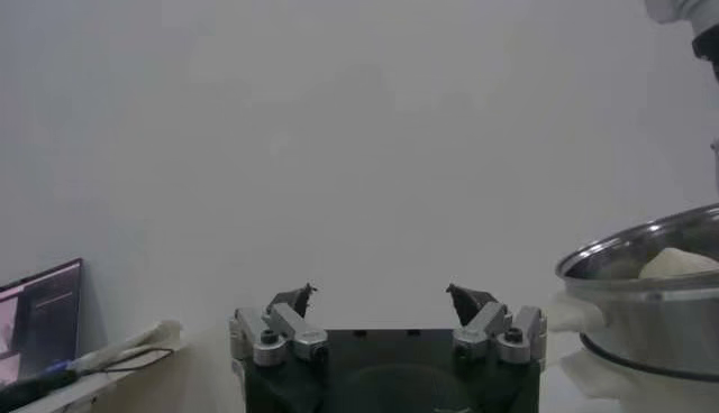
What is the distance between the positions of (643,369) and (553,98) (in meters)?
0.486

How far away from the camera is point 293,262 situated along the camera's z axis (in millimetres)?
670

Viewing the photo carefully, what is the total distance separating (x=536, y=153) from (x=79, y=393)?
0.787 meters

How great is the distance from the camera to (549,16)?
2.065 feet

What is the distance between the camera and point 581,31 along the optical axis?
0.624 metres

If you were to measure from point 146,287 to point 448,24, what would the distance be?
742 millimetres

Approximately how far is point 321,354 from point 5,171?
0.946 m

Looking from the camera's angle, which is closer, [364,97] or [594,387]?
[594,387]

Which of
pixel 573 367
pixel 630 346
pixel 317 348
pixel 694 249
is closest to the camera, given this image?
pixel 317 348

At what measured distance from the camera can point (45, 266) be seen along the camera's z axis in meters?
0.737

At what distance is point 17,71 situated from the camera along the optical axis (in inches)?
29.55

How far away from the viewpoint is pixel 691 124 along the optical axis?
0.616 metres

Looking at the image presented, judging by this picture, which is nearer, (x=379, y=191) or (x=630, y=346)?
(x=630, y=346)

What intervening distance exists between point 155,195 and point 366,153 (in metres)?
0.414

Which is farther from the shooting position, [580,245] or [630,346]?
[580,245]

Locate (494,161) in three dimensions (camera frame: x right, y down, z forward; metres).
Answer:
(0.231, -0.081, 0.640)

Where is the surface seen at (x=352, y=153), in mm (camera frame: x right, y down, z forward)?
(-17, -98, 661)

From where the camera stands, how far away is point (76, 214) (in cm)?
72.8

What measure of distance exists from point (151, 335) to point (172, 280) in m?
0.106

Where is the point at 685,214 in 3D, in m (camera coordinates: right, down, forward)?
(0.391, 0.008, 0.441)

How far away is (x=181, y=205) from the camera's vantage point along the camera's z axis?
27.47 inches

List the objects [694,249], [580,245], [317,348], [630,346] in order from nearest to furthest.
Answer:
[317,348]
[630,346]
[694,249]
[580,245]

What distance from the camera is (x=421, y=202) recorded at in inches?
25.54
